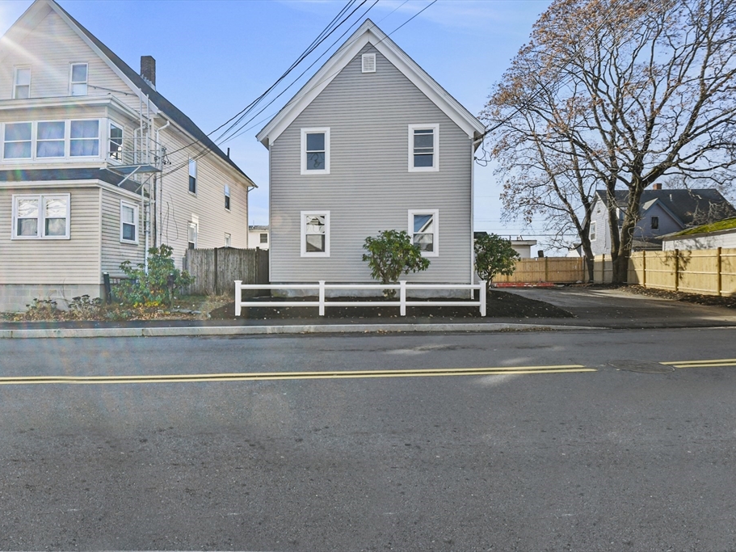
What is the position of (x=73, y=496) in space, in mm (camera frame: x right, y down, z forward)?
(-2102, 1576, 3375)

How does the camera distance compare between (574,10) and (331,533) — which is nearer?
(331,533)

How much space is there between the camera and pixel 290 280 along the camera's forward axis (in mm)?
17801

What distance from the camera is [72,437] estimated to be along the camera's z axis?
4.42 m

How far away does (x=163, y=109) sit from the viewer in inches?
891

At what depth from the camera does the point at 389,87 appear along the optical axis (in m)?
17.8

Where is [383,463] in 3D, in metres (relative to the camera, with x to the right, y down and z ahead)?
(0.12, 1.53, 3.88)

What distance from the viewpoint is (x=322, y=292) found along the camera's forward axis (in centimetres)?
1414

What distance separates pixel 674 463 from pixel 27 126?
21.7m

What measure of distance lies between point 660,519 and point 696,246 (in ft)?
102

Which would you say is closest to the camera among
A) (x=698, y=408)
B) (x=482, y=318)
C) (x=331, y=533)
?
(x=331, y=533)

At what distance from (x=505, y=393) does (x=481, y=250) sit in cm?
1275

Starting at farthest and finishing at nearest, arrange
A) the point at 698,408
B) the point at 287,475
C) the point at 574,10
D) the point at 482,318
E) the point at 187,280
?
the point at 574,10
the point at 187,280
the point at 482,318
the point at 698,408
the point at 287,475

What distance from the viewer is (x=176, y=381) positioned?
6.39 m

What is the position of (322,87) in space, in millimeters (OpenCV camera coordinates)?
(-1694, -7036, 17734)

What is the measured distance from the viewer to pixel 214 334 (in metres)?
11.7

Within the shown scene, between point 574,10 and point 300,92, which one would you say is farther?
point 574,10

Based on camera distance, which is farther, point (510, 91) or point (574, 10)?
point (510, 91)

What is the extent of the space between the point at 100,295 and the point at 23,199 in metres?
4.45

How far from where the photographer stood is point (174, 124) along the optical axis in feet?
70.3

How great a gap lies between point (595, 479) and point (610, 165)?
26364 mm

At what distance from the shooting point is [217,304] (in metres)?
17.2

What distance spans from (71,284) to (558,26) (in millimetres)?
25166
